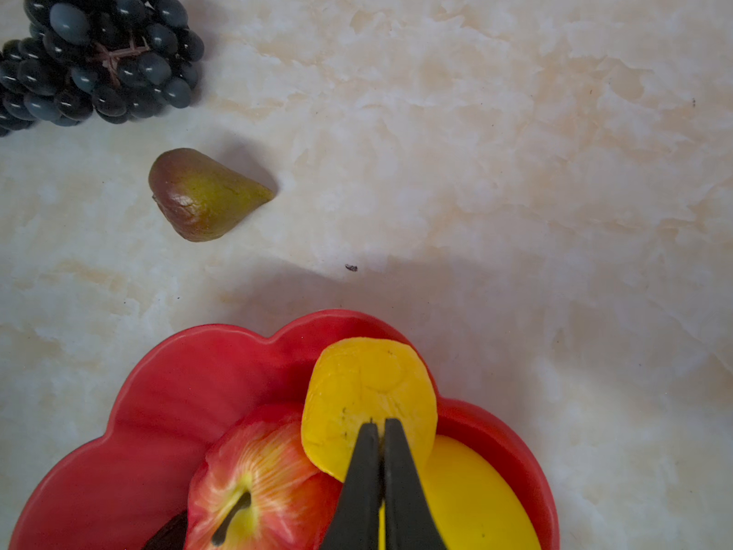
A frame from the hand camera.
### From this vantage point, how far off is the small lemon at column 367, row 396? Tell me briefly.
Approximately 0.113 metres.

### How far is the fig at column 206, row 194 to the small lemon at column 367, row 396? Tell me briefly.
I get 0.140 metres.

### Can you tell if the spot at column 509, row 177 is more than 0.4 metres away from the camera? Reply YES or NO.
NO.

